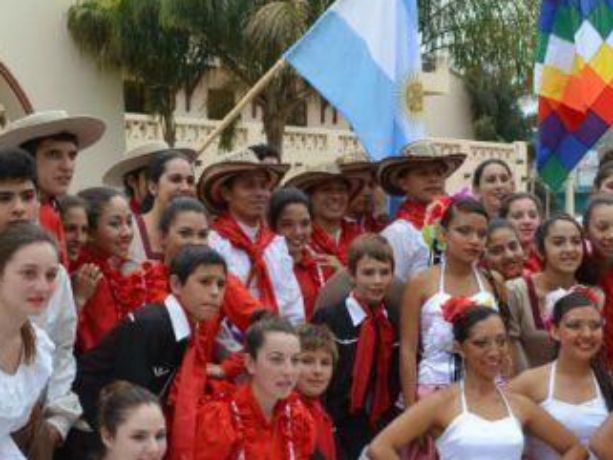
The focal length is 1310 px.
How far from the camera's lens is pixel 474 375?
5.14 metres

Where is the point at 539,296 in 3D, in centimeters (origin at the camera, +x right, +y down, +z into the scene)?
(104, 30, 583)

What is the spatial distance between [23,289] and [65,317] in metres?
0.70

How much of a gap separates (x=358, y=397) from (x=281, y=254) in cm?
74

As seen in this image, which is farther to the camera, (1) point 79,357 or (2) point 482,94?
(2) point 482,94

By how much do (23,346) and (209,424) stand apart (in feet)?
3.00

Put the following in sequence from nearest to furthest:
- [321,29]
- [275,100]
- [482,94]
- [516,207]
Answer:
1. [516,207]
2. [321,29]
3. [275,100]
4. [482,94]

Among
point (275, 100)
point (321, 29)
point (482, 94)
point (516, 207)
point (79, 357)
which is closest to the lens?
point (79, 357)

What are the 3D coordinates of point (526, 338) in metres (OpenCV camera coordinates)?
(0.97, 0.48, 5.78)

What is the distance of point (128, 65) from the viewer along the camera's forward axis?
22.3 metres

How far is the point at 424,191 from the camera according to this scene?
6.73 metres

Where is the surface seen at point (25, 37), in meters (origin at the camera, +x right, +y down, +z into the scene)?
(-4.52, -3.10, 21.28)

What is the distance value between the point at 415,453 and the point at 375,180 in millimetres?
2204

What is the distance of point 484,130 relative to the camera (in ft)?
128

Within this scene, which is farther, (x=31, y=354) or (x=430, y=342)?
(x=430, y=342)

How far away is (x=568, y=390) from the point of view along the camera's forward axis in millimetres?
5274

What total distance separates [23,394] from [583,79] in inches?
238

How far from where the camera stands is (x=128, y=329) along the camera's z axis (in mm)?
4781

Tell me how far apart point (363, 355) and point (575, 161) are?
373 centimetres

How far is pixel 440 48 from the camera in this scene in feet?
71.0

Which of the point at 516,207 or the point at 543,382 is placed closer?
the point at 543,382

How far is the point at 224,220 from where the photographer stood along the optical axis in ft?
19.5

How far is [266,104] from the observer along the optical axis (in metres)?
22.2
